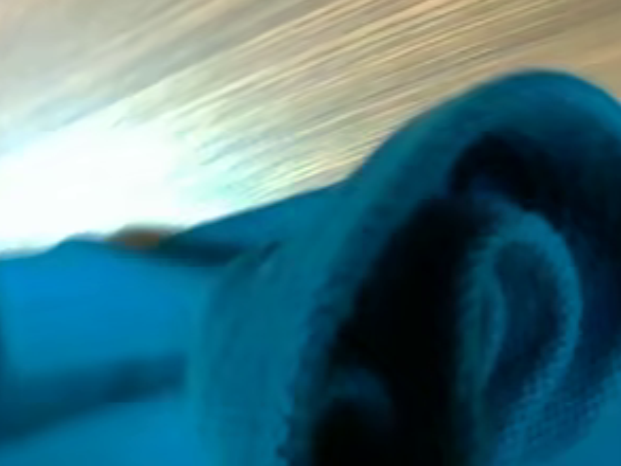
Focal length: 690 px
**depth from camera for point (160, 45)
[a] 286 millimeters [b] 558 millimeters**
a

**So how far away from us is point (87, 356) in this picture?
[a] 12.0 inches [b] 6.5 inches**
a

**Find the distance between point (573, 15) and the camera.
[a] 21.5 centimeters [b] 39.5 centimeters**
a

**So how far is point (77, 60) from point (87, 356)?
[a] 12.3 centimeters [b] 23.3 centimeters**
a

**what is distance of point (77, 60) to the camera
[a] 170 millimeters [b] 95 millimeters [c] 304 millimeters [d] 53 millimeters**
c

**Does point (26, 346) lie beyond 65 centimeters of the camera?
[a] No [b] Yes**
a

